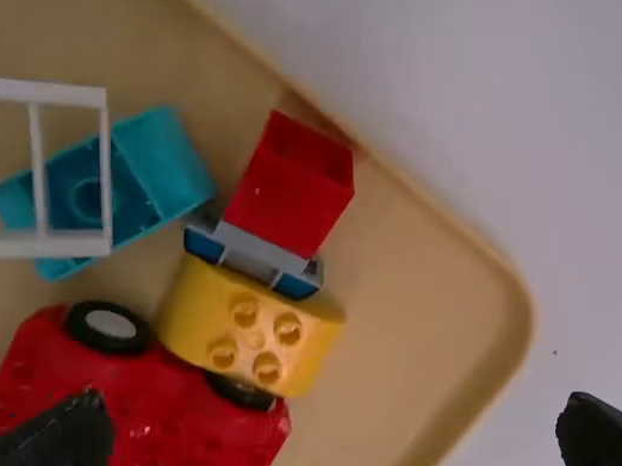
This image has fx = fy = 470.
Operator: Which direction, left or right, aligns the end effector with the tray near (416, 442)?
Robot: right
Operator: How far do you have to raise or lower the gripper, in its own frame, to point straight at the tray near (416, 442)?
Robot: 0.10 m down
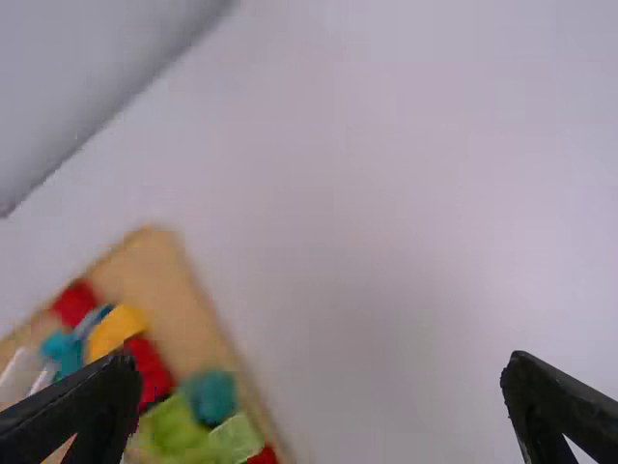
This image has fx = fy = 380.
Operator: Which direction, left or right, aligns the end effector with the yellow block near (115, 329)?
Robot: left
